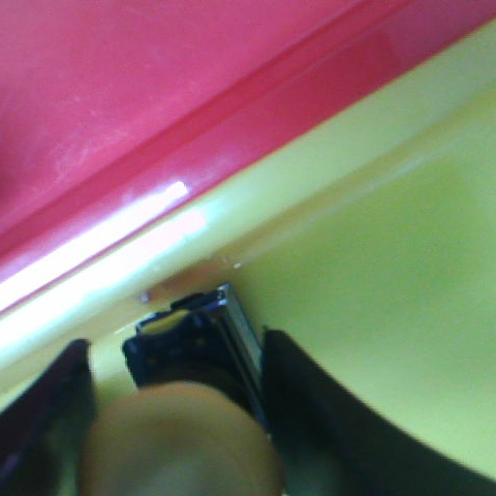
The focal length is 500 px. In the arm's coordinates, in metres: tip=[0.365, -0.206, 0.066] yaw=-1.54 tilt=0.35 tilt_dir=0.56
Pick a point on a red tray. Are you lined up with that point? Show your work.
Red tray: at (53, 119)
Going straight down, the gripper lands at: (181, 374)
Error right in the image ≈ -0.045 m
Error up in the image ≈ 0.066 m
Image right, in the arm's axes = (cos(yaw), sin(yaw)) = (cos(-1.54), sin(-1.54)) = (0.031, -1.000)
Image up, in the arm's axes = (-sin(yaw), cos(yaw)) = (1.000, 0.031)
Move = error right · image right + error up · image up = -0.045 · (0.031, -1.000) + 0.066 · (1.000, 0.031) = (0.065, 0.047) m
Target = tip + move = (0.365, -0.206) + (0.065, 0.047) = (0.430, -0.159) m
Length of the move = √(0.065² + 0.047²) = 0.080 m
Lined up (within 0.02 m)? 0.080 ≥ 0.02, so no
